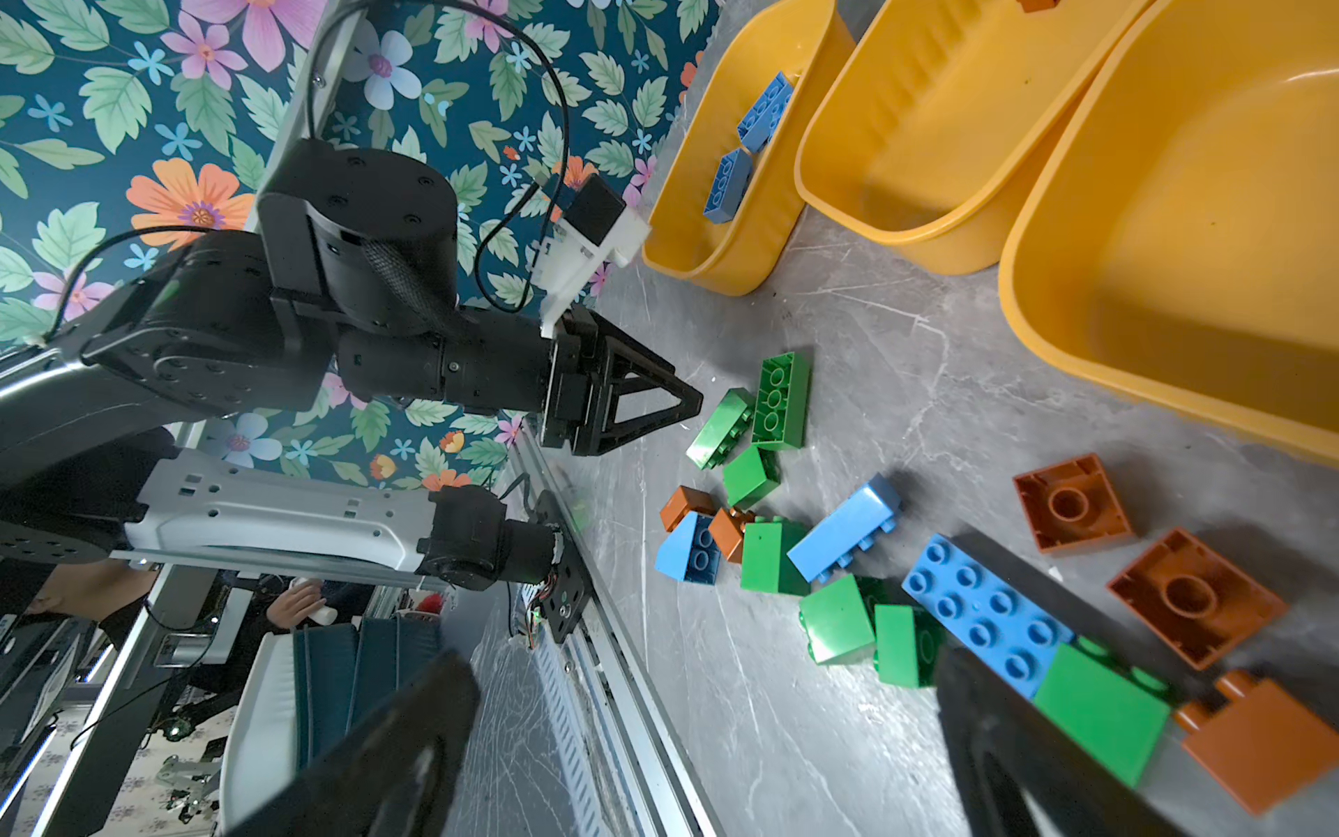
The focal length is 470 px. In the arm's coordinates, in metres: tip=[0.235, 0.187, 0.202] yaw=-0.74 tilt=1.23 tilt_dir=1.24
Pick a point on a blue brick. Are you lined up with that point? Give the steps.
Blue brick: pixel (867, 513)
Spot straight below the gripper: (1020, 698)
Error right in the picture ≈ -0.035 m
Error up in the picture ≈ 0.081 m
Picture right, in the arm's axes = (cos(yaw), sin(yaw)) = (cos(-0.74), sin(-0.74)) = (0.738, -0.674)
Picture up, in the arm's axes = (-sin(yaw), cos(yaw)) = (0.674, 0.738)
Move = error right · picture right + error up · picture up = -0.035 · (0.738, -0.674) + 0.081 · (0.674, 0.738) = (0.029, 0.083) m
New position = tip + move = (0.235, 0.187) + (0.029, 0.083) = (0.264, 0.270) m
Distance to move = √(0.029² + 0.083²) = 0.088 m
Lined up (within 0.02 m)? 0.088 ≥ 0.02, so no
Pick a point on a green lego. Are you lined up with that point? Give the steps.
Green lego: pixel (1109, 707)
Spot straight below the gripper: (1020, 698)
Error right in the picture ≈ 0.037 m
Error up in the picture ≈ -0.004 m
Picture right, in the arm's axes = (cos(yaw), sin(yaw)) = (cos(-0.74), sin(-0.74)) = (0.738, -0.674)
Picture up, in the arm's axes = (-sin(yaw), cos(yaw)) = (0.674, 0.738)
Move = error right · picture right + error up · picture up = 0.037 · (0.738, -0.674) + (-0.004) · (0.674, 0.738) = (0.025, -0.028) m
New position = tip + move = (0.235, 0.187) + (0.025, -0.028) = (0.260, 0.159) m
Distance to move = √(0.025² + (-0.028)²) = 0.038 m
Lined up (within 0.02 m)? 0.038 ≥ 0.02, so no
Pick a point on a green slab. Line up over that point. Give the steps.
Green slab: pixel (769, 573)
Spot straight below the gripper: (1020, 698)
Error right in the picture ≈ -0.104 m
Error up in the picture ≈ 0.065 m
Picture right, in the arm's axes = (cos(yaw), sin(yaw)) = (cos(-0.74), sin(-0.74)) = (0.738, -0.674)
Picture up, in the arm's axes = (-sin(yaw), cos(yaw)) = (0.674, 0.738)
Move = error right · picture right + error up · picture up = -0.104 · (0.738, -0.674) + 0.065 · (0.674, 0.738) = (-0.033, 0.118) m
New position = tip + move = (0.235, 0.187) + (-0.033, 0.118) = (0.202, 0.305) m
Distance to move = √((-0.033)² + 0.118²) = 0.123 m
Lined up already (within 0.02 m)? 0.123 ≥ 0.02, so no
